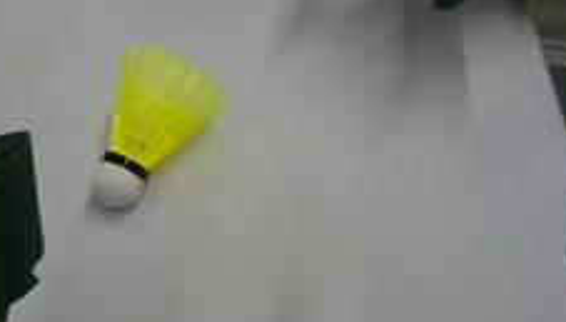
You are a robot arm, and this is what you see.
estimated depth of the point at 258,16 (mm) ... 397
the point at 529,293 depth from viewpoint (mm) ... 263
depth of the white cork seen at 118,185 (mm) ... 271
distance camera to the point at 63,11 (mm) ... 398
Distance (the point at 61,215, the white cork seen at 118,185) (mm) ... 39
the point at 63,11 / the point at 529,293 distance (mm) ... 359
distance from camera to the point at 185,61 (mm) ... 280
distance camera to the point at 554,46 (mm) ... 1454
